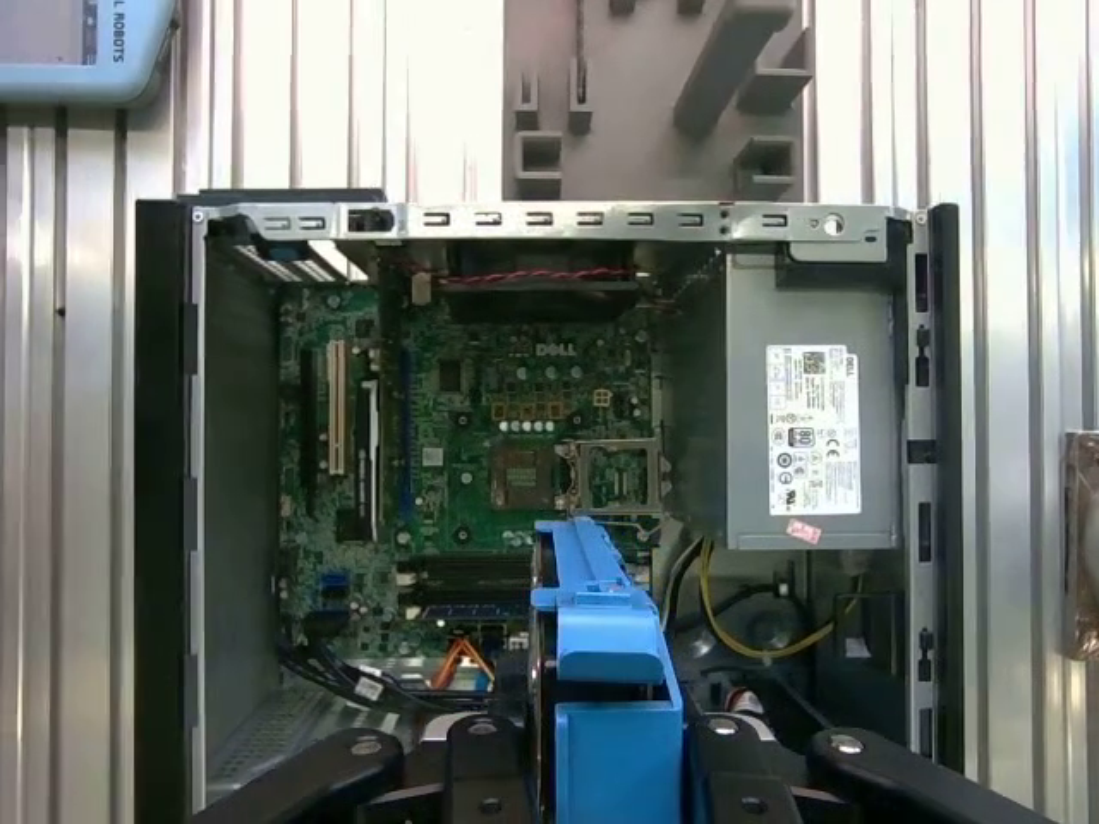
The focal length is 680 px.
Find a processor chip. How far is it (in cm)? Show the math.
Location: (521, 484)
Endpoints: (523, 443), (523, 508)
Apparent size = 508 - 443 = 65 px
Physical size: about 4.3 cm
Distance from the camera = focal length * physical size / apparent size = 680 * 4.3 / 65 = 45.0 cm
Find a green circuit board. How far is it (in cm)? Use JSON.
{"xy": [459, 411], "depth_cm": 44.8}
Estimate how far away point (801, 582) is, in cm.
46.2
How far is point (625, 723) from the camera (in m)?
0.12
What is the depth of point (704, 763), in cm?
10.4
